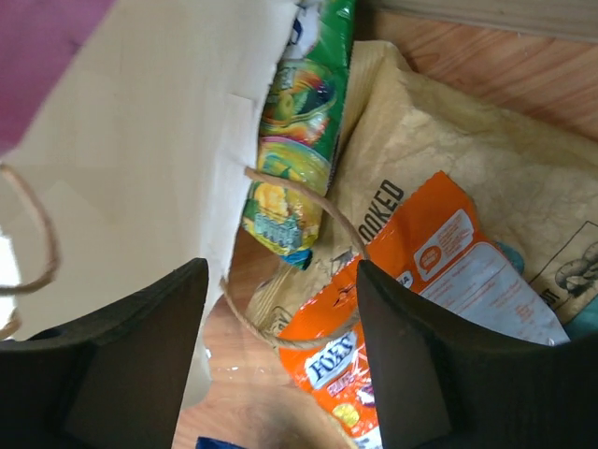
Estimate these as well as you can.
<question>Were the green packet at [302, 116] swapped with the orange packet at [433, 247], would the green packet at [302, 116] move toward the left side of the frame?</question>
<answer>No.</answer>
<question>Suppose the orange packet at [433, 247] gets packed so it sits right over the green packet at [302, 116]. In the photo, does the orange packet at [433, 247] move right or left?</question>
<answer>Left.</answer>
